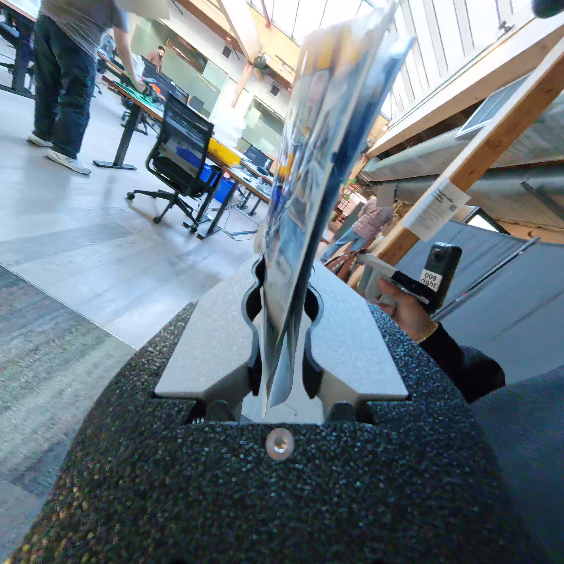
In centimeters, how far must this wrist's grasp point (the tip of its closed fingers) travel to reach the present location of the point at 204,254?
231.6

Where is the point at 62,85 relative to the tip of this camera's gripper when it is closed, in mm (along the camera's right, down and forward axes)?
(-1806, -1606, 1794)

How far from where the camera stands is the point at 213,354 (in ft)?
0.245

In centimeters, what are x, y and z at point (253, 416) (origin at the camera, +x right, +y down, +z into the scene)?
(-15.6, 72.4, 127.5)

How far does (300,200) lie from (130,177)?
331.8 centimetres

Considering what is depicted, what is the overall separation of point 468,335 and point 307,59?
223.8cm

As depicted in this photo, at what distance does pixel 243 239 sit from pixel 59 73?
7.126 ft

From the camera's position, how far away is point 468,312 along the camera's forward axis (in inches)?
76.73

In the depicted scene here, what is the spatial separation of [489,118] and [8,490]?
3739 millimetres

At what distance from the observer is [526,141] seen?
2.323 metres

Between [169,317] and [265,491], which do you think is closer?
[265,491]

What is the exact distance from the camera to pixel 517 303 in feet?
5.356

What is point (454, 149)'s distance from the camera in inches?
131.13

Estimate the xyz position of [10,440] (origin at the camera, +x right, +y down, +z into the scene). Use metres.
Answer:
(-0.837, 0.488, 0.729)

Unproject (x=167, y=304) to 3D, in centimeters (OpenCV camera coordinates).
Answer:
(-74.3, 14.8, 153.3)

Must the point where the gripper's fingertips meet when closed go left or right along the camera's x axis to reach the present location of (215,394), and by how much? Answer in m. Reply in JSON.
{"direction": "left", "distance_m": 0.018}

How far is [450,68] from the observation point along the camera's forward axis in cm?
466.5

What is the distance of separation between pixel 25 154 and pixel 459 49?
6.622 meters

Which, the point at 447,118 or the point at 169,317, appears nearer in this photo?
the point at 169,317

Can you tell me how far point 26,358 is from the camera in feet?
2.960

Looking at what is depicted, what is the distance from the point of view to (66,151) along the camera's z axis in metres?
2.035

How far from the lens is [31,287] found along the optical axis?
1.115 metres

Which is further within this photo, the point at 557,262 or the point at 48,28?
the point at 48,28

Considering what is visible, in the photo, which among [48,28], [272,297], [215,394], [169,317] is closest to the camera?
[215,394]

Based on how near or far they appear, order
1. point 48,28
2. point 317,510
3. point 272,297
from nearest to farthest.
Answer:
point 317,510 → point 272,297 → point 48,28

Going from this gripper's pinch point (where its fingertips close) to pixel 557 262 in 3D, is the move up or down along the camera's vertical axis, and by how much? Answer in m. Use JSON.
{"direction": "up", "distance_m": 0.115}

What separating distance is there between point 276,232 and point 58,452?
1132 mm
